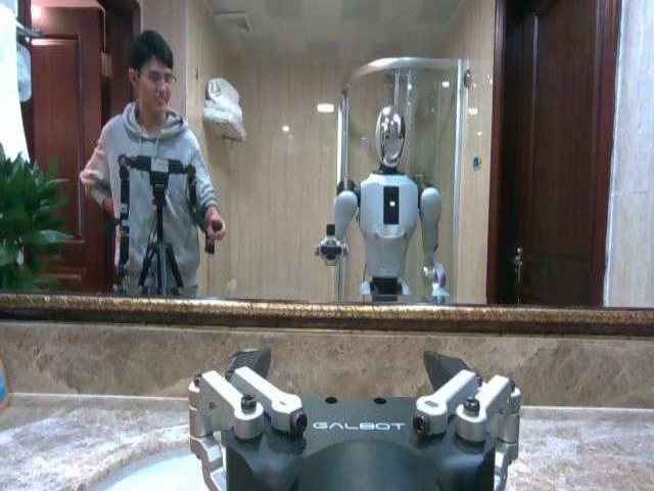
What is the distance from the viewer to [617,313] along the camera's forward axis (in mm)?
503

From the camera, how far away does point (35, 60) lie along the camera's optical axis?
158.4 centimetres

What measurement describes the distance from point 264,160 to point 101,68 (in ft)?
3.836

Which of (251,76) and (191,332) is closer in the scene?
(191,332)

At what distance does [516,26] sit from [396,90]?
1.211 m

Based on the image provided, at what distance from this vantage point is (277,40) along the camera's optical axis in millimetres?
2526

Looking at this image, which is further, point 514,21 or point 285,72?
point 285,72

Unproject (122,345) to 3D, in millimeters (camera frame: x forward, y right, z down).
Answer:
(482, -315, 103)

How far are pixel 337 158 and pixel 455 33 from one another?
1.056 meters

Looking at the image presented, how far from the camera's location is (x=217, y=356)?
487 mm

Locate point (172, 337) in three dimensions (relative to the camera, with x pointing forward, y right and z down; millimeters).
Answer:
(485, -242, 95)

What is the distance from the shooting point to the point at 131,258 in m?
0.901

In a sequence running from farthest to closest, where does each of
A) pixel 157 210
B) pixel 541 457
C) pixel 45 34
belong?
pixel 45 34, pixel 157 210, pixel 541 457

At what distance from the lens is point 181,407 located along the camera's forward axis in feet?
1.513

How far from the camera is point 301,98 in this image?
265.5cm

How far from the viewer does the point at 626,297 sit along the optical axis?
2.262 feet

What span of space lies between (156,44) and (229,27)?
1614 mm

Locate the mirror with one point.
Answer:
(327, 153)
